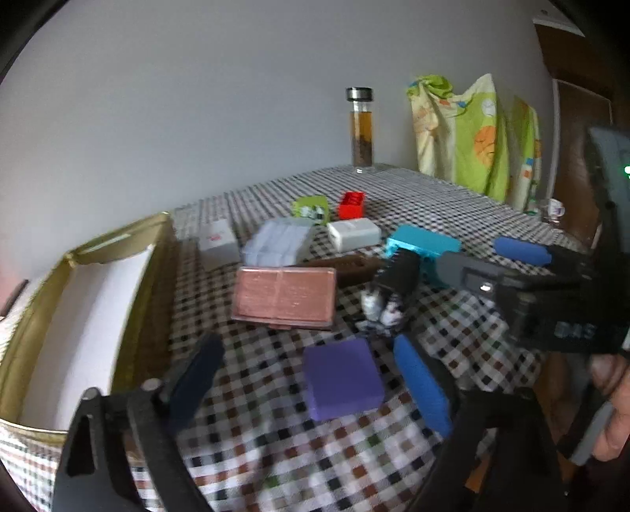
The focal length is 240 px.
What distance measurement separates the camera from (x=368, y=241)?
24.7 cm

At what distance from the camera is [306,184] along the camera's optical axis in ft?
1.579

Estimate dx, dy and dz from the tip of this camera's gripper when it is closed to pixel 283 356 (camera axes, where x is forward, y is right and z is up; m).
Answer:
(0.018, -0.016, -0.022)

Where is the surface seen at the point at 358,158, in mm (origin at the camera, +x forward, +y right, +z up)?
(535, 122, 270)

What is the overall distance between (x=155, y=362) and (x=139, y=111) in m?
0.511

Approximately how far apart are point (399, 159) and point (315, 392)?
759mm

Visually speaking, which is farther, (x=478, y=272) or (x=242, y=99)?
(x=242, y=99)

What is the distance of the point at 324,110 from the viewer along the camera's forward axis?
51.1 centimetres

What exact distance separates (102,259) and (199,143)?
1.042ft

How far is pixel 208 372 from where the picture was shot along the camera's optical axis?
0.087m

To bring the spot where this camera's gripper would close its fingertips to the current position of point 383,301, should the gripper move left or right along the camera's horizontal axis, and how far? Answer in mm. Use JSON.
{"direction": "right", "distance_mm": 42}

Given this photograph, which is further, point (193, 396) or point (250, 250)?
point (250, 250)

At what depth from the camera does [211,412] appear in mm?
115

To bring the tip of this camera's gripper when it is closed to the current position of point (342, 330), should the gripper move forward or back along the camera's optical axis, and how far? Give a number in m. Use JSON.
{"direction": "forward", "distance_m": 0.033}

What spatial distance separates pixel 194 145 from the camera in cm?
43.0

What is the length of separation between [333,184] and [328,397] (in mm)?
437

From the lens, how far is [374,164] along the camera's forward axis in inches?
21.60

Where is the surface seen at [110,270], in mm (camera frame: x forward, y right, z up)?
(251, -276, -2)

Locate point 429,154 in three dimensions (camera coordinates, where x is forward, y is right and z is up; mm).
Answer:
(591, 361, 340)

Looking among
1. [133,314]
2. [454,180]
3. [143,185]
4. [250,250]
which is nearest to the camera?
[133,314]

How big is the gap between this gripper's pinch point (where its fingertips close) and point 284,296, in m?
0.041

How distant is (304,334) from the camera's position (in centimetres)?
16.4

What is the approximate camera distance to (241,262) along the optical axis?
0.250m

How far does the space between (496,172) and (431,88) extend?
1.213ft

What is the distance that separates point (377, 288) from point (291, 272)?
0.209ft

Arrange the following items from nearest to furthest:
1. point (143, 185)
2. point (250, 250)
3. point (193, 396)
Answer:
point (193, 396) < point (250, 250) < point (143, 185)

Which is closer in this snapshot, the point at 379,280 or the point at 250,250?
the point at 379,280
